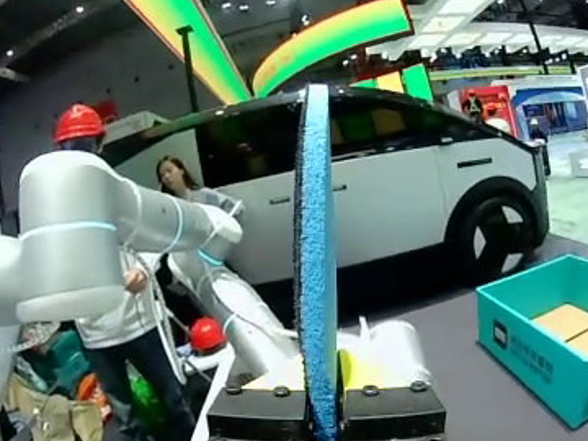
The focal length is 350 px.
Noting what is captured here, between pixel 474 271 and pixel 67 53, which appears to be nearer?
pixel 474 271

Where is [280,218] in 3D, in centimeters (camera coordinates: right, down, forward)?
(-10.7, -2.0, 264.1)

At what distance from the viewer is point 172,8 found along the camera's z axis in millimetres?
5278

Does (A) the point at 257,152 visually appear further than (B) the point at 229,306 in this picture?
Yes

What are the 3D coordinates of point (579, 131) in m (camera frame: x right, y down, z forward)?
(6.252, -2.057, 5.582)

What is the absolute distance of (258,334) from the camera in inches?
22.09

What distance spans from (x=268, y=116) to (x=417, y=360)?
247.8cm

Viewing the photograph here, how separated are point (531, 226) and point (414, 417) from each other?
3400 mm

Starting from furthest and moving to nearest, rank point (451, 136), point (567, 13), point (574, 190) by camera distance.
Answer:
point (567, 13), point (574, 190), point (451, 136)

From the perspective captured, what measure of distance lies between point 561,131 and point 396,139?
19.622 ft

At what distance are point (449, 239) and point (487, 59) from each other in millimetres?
6126

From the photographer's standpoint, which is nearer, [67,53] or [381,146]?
[381,146]

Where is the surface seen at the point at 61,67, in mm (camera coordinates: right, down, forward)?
(-5153, -3306, 5769)

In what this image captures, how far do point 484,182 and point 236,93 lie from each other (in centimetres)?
545.0

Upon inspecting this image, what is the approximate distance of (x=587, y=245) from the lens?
8.263 ft

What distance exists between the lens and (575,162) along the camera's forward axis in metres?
5.12

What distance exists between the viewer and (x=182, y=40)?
5.89 metres

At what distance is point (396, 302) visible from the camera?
9.169 feet

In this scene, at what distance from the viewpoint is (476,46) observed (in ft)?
20.85

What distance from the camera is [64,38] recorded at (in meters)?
5.25

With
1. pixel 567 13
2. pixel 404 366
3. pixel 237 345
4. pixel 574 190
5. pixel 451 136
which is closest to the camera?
pixel 404 366

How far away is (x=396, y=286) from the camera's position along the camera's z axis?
279.8 centimetres

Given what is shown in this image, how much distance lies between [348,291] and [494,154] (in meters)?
1.73
